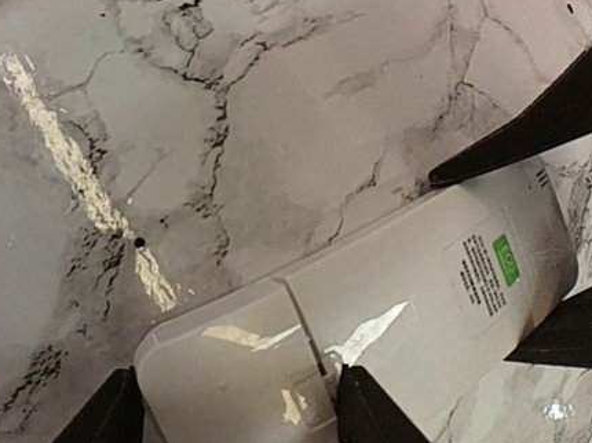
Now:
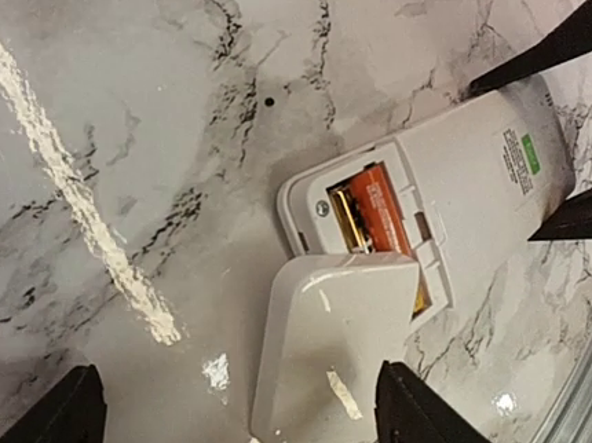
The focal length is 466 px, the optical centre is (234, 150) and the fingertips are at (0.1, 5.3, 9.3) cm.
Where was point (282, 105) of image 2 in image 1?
[157, 243]
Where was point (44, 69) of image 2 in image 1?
out of view
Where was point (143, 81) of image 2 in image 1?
out of view
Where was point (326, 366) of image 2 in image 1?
out of view
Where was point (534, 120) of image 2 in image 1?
[516, 211]
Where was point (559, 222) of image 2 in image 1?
[540, 344]
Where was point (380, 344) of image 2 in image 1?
out of view
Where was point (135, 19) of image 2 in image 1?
out of view
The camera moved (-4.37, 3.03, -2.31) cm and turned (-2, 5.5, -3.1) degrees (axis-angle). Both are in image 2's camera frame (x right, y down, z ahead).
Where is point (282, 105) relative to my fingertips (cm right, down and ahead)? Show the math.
In image 1: (157, 243)
Lens distortion: small
Without the rotation = (157, 243) rotated by (2, -5.5, 3.1) degrees = (106, 222)
Shift in x = 106 - 282 = -176 px
Pixels from centre = 106 - 234 = -128 px
Depth = (focal length * move right - pixels from centre * move ahead) / shift = (466 * (-4.37) - (-128) * (-2.31)) / (-176) = (-2036.42 - 295.68) / (-176) = -2332.1 / (-176) = 13.3 cm
Right of the camera = (x - centre x) * depth / focal length = (282 - 234) * 13.3 / 466 = 1.4 cm
Down from the camera = (y - centre y) * depth / focal length = (105 - 150) * 13.3 / 466 = -1.3 cm
Offset = (right, down, depth) - fingertips = (1.4, -1.3, 13.3) - (0.1, 5.3, 9.3) = (1.3, -6.6, 4.0) cm
If I closed now, would that point be between the fingertips? no
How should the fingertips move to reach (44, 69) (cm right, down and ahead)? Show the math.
In image 1: out of view, so can't triangulate
Estimated depth ~ 10.8 cm
Right of the camera ~ -4.7 cm
Down from the camera ~ -2.0 cm
Offset = (right, down, depth) - fingertips = (-4.7, -2.0, 10.8) - (0.1, 5.3, 9.3) = (-4.8, -7.3, 1.5) cm
If I closed now, would that point be between the fingertips? no
